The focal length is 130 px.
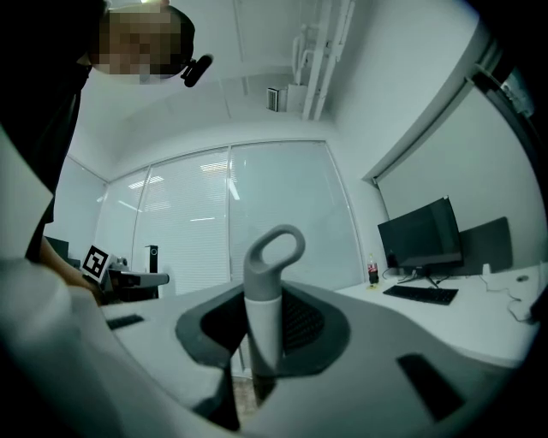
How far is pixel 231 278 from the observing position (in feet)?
3.195

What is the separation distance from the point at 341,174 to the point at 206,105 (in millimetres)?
2438

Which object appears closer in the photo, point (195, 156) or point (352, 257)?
point (352, 257)

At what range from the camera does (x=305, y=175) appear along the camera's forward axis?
1.238 meters

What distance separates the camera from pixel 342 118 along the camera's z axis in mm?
1273

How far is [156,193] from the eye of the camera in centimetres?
122.0

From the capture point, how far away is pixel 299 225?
3.604ft

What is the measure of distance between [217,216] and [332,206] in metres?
1.066

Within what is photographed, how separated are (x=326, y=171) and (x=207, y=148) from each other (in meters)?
1.385

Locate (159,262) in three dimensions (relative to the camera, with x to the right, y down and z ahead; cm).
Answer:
(-107.8, 42.4, 101.1)

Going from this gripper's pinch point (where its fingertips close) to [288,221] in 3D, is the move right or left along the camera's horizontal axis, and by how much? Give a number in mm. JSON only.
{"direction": "right", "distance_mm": 168}

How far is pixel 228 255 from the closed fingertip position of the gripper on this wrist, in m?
1.003

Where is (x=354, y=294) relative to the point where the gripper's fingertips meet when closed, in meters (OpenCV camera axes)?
(0.604, 0.476, 0.626)

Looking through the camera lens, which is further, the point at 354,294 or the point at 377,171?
the point at 377,171

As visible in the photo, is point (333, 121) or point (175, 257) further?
point (333, 121)

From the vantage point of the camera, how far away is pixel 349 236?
3.488 feet

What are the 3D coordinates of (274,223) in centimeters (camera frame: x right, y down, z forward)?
(4.2, 3.9, 110.4)

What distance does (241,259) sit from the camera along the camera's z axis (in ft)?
3.346

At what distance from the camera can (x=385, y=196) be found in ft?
3.405

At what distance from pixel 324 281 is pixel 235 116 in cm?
226.9

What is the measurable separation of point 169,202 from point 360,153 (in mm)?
2126

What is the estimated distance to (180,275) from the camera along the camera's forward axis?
0.980 m

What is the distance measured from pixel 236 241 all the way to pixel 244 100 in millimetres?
2253

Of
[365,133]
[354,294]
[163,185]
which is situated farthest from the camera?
[163,185]

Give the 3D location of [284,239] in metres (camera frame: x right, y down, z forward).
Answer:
(0.126, 0.175, 1.066)

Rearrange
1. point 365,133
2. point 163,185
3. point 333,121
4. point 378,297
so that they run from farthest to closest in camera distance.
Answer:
point 333,121, point 163,185, point 365,133, point 378,297

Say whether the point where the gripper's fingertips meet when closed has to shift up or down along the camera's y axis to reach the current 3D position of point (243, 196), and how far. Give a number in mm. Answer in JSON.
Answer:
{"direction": "up", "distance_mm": 266}
